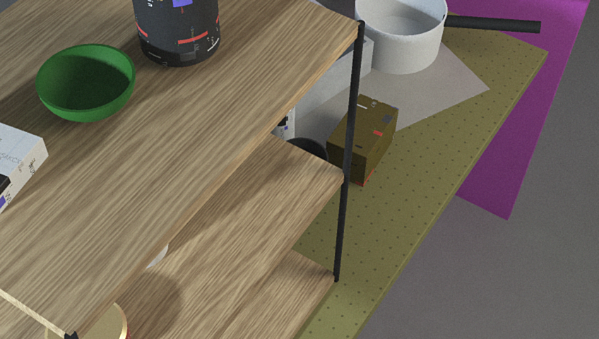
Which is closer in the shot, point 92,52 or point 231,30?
point 92,52

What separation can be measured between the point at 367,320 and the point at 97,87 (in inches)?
23.96

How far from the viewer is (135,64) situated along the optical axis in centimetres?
79.1

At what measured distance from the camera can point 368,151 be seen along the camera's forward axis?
1.287m

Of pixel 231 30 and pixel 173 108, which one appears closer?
pixel 173 108

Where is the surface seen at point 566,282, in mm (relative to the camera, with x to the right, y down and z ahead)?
(700, 296, 2121)

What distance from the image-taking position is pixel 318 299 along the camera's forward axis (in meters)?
1.188

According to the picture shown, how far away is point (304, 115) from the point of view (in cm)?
143.9

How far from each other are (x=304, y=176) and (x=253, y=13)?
0.251 metres

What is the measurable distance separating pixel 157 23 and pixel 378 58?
0.803 meters

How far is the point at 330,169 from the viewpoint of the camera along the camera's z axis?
1.026 m

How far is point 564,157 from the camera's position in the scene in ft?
7.859

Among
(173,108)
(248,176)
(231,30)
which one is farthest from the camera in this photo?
(248,176)

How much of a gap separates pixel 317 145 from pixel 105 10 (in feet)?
1.690

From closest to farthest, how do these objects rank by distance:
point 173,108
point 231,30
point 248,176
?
point 173,108 → point 231,30 → point 248,176

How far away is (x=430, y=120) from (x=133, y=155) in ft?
2.686

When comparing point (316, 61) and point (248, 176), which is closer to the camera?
point (316, 61)

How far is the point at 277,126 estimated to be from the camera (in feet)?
4.209

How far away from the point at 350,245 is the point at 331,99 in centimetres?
31.6

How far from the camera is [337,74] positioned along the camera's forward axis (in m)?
1.434

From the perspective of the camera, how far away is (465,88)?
148.9 centimetres

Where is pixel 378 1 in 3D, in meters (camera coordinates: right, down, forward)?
(0.155, -0.328, 1.573)

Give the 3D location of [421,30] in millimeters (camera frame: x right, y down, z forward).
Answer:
(239, -272, 1583)
